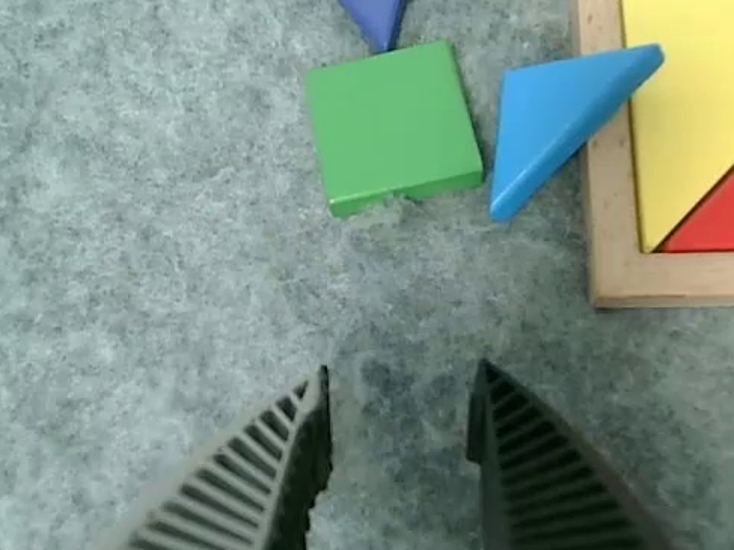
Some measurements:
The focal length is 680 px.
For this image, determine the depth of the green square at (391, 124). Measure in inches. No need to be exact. 6 in
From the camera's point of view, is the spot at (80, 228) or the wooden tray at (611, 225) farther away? the spot at (80, 228)
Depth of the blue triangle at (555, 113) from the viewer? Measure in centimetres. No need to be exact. 15 cm
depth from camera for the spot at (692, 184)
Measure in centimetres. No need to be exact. 14 cm
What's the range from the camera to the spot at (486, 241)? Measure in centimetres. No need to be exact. 16 cm
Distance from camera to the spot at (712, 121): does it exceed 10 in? no
